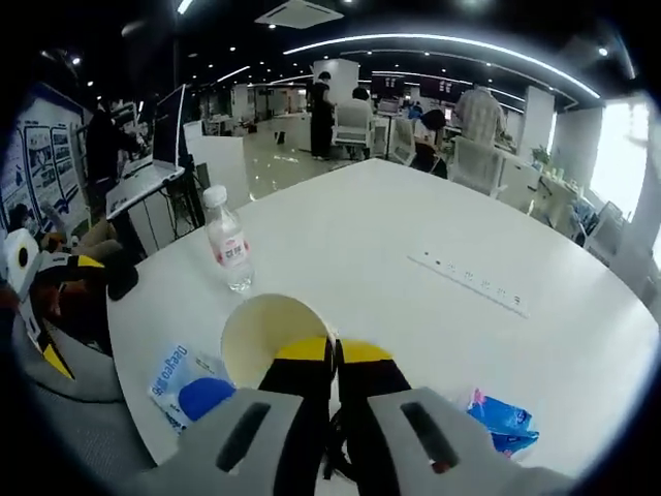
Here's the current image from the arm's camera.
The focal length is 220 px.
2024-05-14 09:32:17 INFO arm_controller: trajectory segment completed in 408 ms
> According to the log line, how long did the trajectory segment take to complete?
408 ms
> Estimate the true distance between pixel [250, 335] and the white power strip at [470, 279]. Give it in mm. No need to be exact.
410 millimeters.
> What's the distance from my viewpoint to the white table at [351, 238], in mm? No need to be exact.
473 millimeters.
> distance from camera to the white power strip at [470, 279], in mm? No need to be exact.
371 millimeters.
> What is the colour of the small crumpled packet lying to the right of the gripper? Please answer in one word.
Blue
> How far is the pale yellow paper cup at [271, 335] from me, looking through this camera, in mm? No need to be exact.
119 millimeters.
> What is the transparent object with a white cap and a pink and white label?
It is a plastic bottle.
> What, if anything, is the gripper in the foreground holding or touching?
The gripper appears to be grasping the rim of a pale, round cup.
